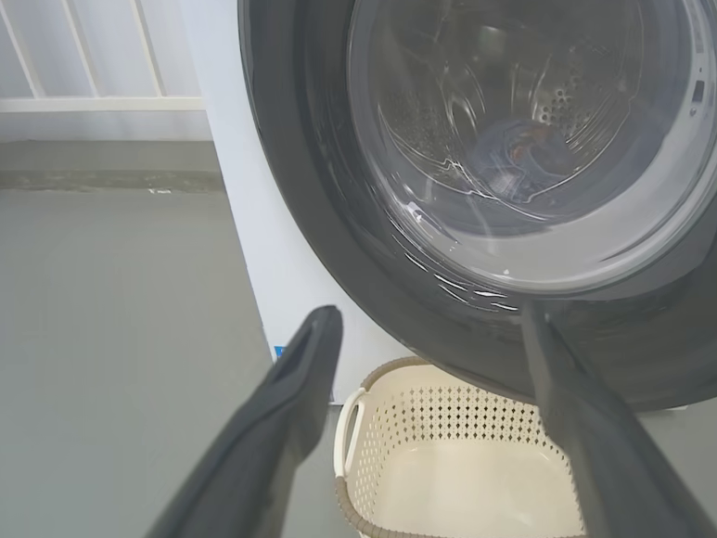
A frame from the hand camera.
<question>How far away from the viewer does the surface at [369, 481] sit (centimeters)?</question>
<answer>51.2 centimeters</answer>
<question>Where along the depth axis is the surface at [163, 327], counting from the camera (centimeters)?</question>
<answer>81.3 centimeters</answer>
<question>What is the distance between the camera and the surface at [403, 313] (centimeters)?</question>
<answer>43.1 centimeters</answer>
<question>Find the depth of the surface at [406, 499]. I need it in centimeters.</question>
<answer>54.2 centimeters</answer>
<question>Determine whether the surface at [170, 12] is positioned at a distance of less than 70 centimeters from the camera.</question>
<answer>No</answer>
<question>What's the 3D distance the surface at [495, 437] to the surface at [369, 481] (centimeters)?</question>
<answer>17.1 centimeters</answer>
